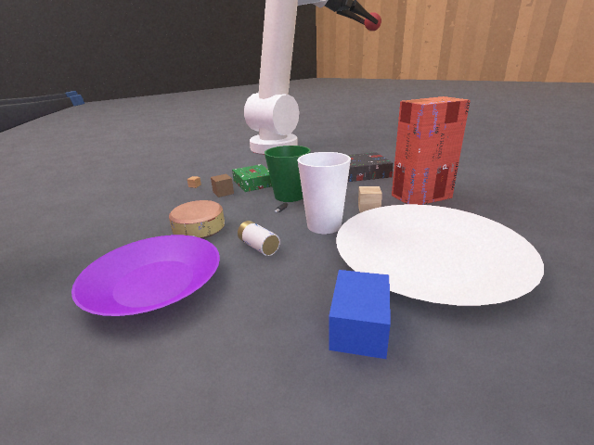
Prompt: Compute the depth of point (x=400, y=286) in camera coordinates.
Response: 0.376 m or so.

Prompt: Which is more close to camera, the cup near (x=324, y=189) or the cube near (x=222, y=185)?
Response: Closer: the cup

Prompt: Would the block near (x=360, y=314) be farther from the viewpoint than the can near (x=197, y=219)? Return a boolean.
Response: false

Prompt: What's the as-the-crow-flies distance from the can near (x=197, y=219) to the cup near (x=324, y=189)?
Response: Roughly 0.199 m.

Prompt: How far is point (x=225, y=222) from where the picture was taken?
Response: 0.573 m or so.

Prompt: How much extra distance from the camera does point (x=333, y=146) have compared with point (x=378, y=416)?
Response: Estimated 0.757 m.

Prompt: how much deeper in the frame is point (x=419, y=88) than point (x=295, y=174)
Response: About 1.790 m.

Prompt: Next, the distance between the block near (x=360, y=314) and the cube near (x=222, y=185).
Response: Straight line: 0.456 m.

